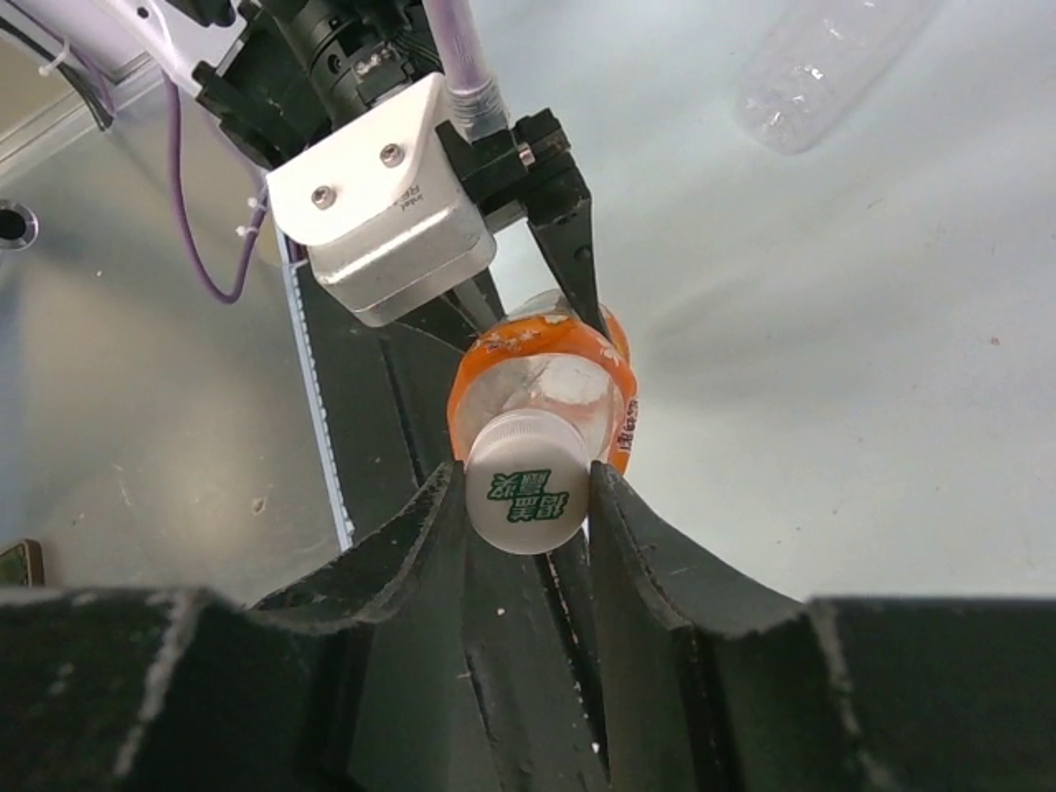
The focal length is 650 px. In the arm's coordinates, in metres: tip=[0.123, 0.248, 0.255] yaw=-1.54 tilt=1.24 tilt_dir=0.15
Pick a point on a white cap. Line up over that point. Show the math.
White cap: pixel (530, 457)
Spot straight below the gripper: (530, 472)
Error right in the picture ≈ 0.004 m
Error up in the picture ≈ 0.000 m
Picture right, in the arm's axes = (cos(yaw), sin(yaw)) = (cos(-1.54), sin(-1.54)) = (0.031, -1.000)
Picture up, in the arm's axes = (-sin(yaw), cos(yaw)) = (1.000, 0.031)
Move = error right * picture right + error up * picture up = 0.004 * (0.031, -1.000) + 0.000 * (1.000, 0.031) = (0.000, -0.004) m
New position = tip + move = (0.123, 0.248) + (0.000, -0.004) = (0.123, 0.244) m
Length of the move = sqrt(0.000^2 + (-0.004)^2) = 0.004 m
Already lined up (within 0.02 m)? 0.004 < 0.02, so yes
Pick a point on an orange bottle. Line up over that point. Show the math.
Orange bottle: pixel (525, 494)
Spot straight below the gripper: (530, 472)
Error right in the picture ≈ 0.001 m
Error up in the picture ≈ -0.007 m
Picture right, in the arm's axes = (cos(yaw), sin(yaw)) = (cos(-1.54), sin(-1.54)) = (0.031, -1.000)
Picture up, in the arm's axes = (-sin(yaw), cos(yaw)) = (1.000, 0.031)
Move = error right * picture right + error up * picture up = 0.001 * (0.031, -1.000) + (-0.007) * (1.000, 0.031) = (-0.007, -0.001) m
New position = tip + move = (0.123, 0.248) + (-0.007, -0.001) = (0.116, 0.247) m
Length of the move = sqrt((-0.007)^2 + (-0.001)^2) = 0.007 m
Already lined up (within 0.02 m)? 0.007 < 0.02, so yes
